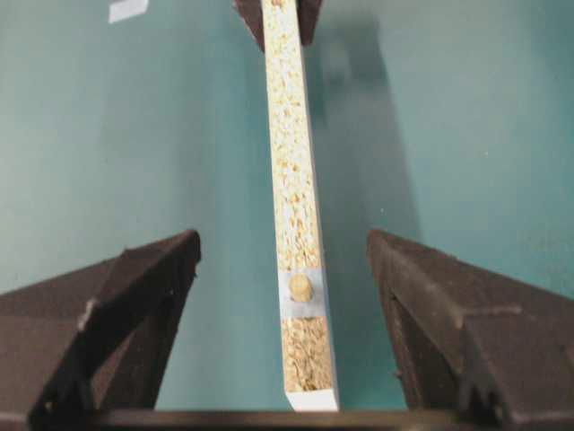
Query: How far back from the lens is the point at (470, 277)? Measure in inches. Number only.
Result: 4.2
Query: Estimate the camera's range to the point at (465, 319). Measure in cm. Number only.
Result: 8.9
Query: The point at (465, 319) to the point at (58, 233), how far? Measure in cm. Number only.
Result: 25.3
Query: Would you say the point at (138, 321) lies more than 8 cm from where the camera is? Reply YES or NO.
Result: YES
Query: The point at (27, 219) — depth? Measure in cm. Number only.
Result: 30.8
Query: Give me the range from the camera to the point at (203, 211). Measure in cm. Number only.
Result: 28.8
